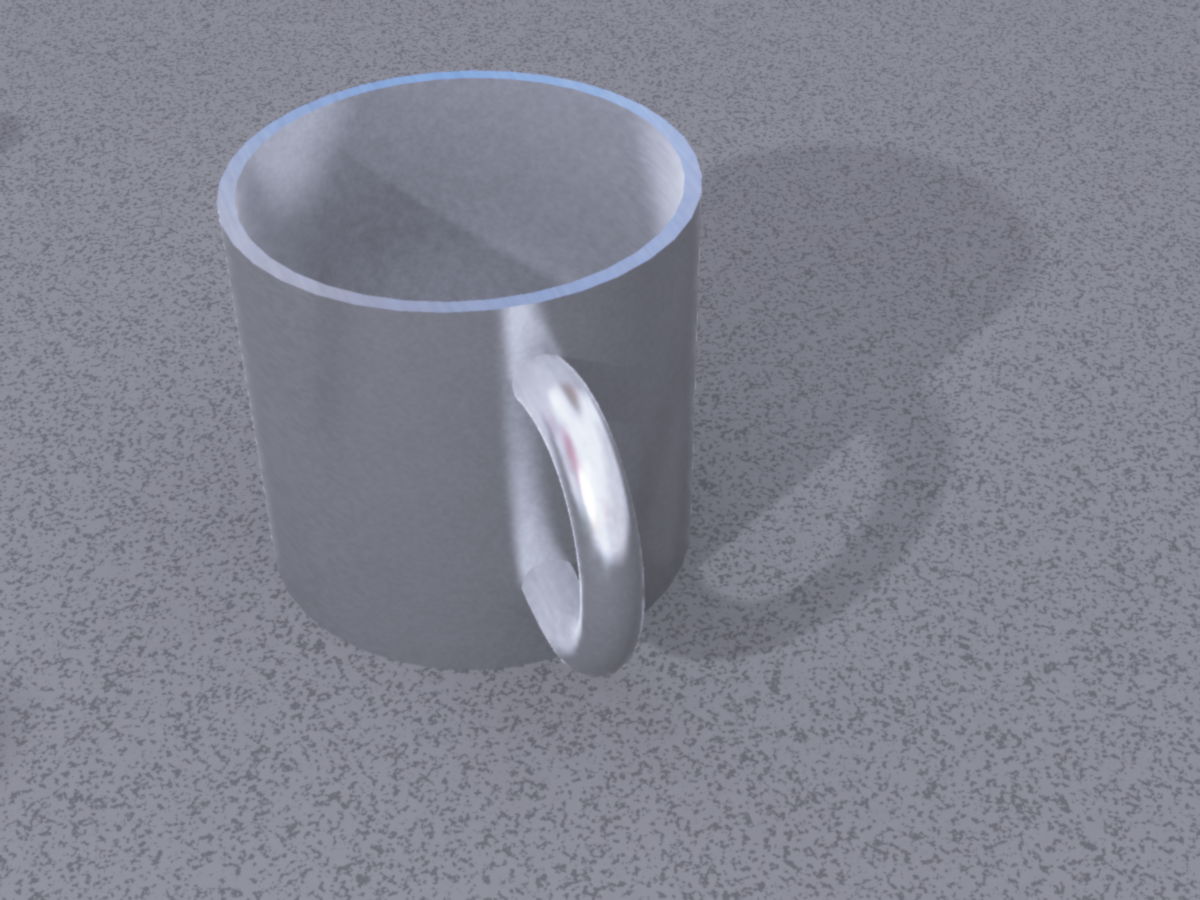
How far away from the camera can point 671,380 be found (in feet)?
1.00

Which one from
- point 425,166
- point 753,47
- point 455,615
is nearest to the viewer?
point 455,615

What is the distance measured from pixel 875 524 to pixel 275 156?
13.7cm

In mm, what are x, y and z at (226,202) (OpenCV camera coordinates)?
(-64, -42, 298)

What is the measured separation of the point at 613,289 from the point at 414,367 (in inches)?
1.34

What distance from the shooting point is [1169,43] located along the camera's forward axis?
52.2 cm

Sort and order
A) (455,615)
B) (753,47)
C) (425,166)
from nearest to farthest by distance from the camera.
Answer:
(455,615) < (425,166) < (753,47)

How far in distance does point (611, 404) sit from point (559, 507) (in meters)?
0.02

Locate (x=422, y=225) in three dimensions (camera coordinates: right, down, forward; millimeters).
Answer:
(-36, -45, 353)

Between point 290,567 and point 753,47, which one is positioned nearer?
point 290,567

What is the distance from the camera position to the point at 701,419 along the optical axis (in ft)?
1.24

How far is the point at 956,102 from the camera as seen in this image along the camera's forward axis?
1.619 ft

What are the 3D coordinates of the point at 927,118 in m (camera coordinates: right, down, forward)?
(0.091, -0.092, 0.486)

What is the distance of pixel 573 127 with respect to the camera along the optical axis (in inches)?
13.22

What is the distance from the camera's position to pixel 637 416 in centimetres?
30.0

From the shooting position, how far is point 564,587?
0.991 ft

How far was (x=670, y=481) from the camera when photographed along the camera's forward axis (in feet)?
1.05

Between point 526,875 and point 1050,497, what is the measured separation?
0.460ft

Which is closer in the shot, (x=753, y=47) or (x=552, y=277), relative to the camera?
(x=552, y=277)

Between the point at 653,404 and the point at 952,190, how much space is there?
18.3 cm

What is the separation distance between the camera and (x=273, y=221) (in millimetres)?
325

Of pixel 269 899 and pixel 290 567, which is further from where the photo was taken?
pixel 290 567

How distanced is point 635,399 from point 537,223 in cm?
6.9
